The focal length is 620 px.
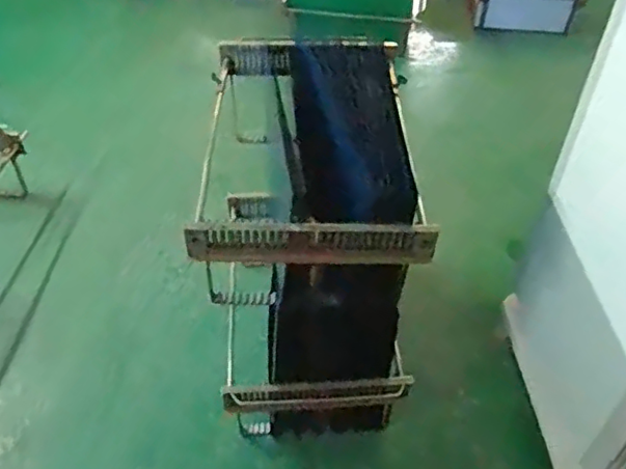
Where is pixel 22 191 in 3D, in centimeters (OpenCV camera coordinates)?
(-106.4, -15.8, 226.1)

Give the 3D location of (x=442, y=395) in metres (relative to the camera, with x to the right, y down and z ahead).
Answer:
(0.351, 0.437, 1.678)

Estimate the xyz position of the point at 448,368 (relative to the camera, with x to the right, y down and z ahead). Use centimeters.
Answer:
(37.2, 36.8, 169.7)

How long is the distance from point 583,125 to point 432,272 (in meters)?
0.572

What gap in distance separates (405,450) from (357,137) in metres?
0.877

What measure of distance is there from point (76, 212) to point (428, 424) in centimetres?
140.1

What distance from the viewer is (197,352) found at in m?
1.838

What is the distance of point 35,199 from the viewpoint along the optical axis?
2259mm

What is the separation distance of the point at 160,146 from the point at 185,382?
106.3cm

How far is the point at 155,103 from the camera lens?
271.5cm

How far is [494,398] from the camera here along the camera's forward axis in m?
1.661

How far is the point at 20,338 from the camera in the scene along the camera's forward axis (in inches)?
70.79

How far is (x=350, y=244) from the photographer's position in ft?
3.589

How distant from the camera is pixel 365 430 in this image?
5.163ft

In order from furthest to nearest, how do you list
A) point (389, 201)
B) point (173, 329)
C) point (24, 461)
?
point (173, 329) → point (24, 461) → point (389, 201)

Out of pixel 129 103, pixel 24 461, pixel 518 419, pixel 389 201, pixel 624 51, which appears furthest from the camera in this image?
pixel 129 103

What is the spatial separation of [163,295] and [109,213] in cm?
43.0

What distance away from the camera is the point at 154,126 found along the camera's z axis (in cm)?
256.4

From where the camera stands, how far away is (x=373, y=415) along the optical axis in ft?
5.139

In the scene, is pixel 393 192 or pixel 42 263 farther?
pixel 42 263

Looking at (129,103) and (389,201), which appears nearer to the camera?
(389,201)

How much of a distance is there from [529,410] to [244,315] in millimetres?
819

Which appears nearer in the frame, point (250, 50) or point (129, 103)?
point (250, 50)
